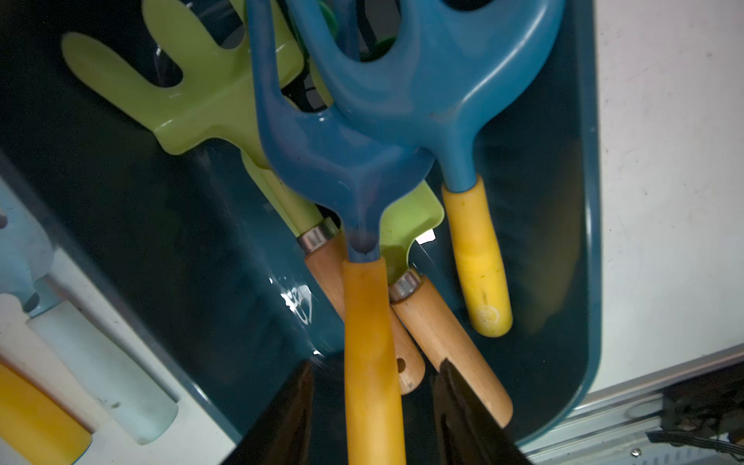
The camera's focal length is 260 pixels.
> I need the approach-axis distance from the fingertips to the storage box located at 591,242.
1.9 centimetres
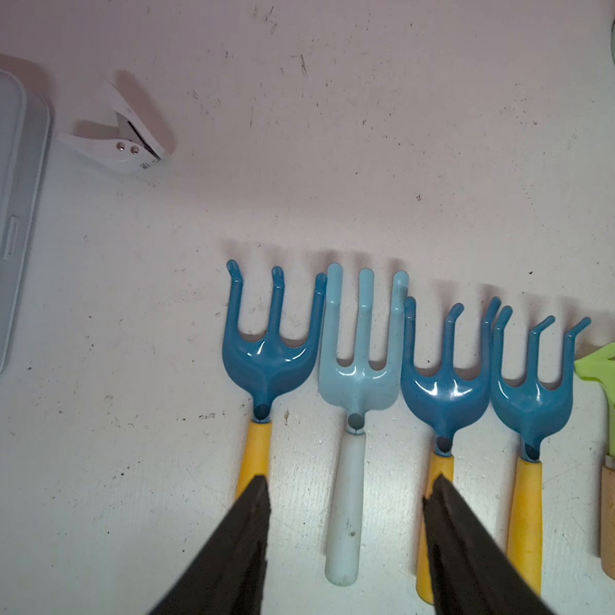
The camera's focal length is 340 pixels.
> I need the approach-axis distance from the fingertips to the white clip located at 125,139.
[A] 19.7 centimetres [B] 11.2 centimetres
A
